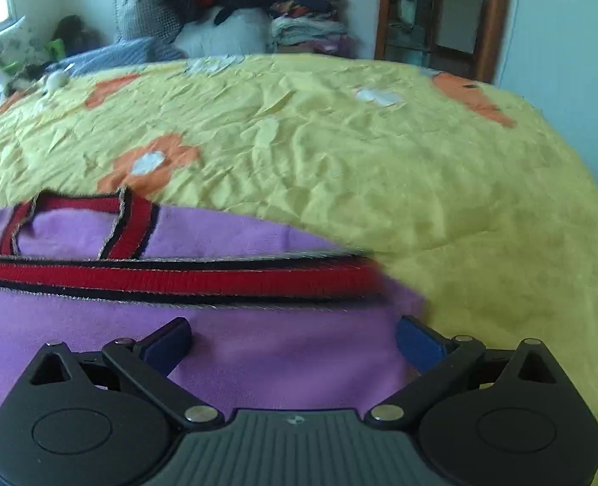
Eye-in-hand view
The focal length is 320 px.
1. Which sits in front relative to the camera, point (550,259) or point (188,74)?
point (550,259)
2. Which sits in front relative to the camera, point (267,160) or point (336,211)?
point (336,211)
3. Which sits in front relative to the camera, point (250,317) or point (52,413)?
point (52,413)
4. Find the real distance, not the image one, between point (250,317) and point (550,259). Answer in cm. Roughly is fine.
21 centimeters
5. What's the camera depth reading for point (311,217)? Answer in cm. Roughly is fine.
20 centimeters
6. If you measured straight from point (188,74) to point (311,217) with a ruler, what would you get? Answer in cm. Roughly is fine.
38 centimeters
